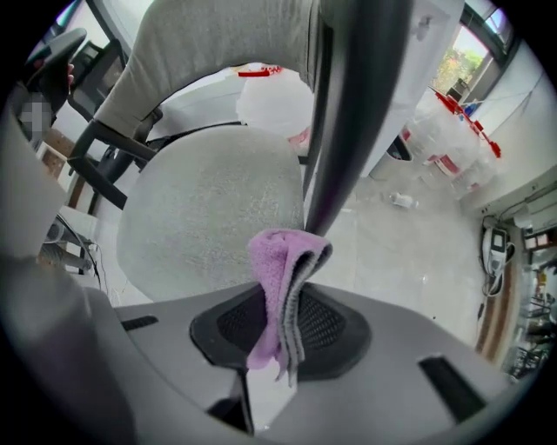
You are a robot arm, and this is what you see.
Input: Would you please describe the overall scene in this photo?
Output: This is a wide, fisheye-style view of a room with a glossy pale floor, seen from just behind a gripper holding a purple and grey cloth. A light grey chair with dark arms fills much of the view, and another dark chair is off to the left. Clear plastic-wrapped items with red parts sit near a window on the upper right.
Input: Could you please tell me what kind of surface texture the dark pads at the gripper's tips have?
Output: A fine grid-like or mesh texture
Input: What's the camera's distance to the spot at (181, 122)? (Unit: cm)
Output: About 70.5 cm.
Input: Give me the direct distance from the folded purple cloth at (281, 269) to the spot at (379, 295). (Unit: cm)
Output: About 68.6 cm.
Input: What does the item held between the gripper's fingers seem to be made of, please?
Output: Soft, fluffy fabric
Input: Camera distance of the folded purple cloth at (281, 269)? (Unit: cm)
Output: About 9.5 cm.
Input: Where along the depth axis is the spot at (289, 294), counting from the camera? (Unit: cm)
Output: About 8.8 cm.
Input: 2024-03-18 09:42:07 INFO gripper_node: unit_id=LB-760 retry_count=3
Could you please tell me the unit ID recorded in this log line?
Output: LB-760
